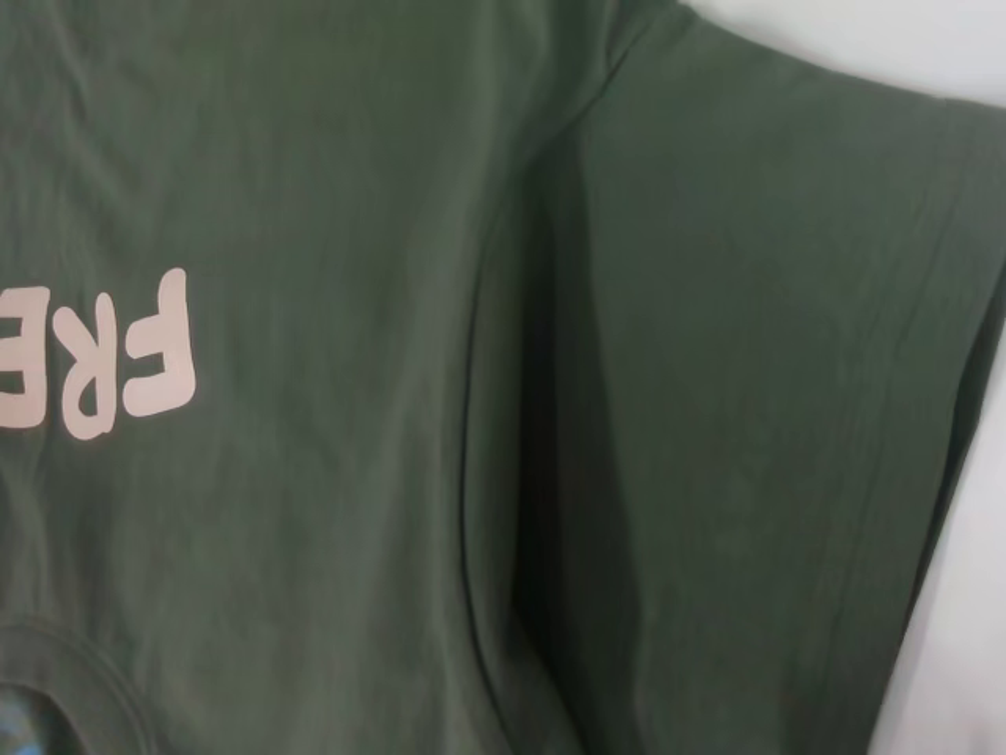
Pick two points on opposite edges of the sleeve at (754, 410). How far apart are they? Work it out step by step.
Physical size ≈ 9.7 cm
Opposite edges: (550, 356), (947, 461)
Size in the image = √((947 − 550)² + (461 − 356)²) = 411 px
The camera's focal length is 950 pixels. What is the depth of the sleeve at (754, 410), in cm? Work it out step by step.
Distance = focal length × physical size / size in the image = 950 × 9.7 / 411 = 22.4 cm
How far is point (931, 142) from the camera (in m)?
0.21
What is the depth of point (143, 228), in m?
0.34
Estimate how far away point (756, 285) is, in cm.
22.4
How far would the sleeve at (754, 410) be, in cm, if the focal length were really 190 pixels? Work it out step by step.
Distance = focal length × physical size / size in the image = 190 × 9.7 / 411 = 4.5 cm
